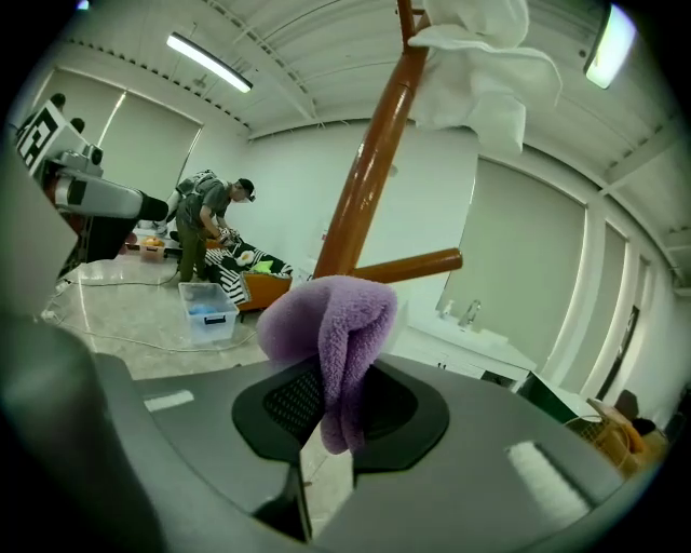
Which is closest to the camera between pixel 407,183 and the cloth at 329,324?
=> cloth at 329,324
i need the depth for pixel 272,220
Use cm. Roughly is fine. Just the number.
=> 219
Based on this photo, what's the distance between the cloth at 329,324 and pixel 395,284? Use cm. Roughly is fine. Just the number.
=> 147
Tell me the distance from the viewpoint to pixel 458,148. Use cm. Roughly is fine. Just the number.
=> 122
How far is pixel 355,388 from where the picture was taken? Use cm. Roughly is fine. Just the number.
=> 8
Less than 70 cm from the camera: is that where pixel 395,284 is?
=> no
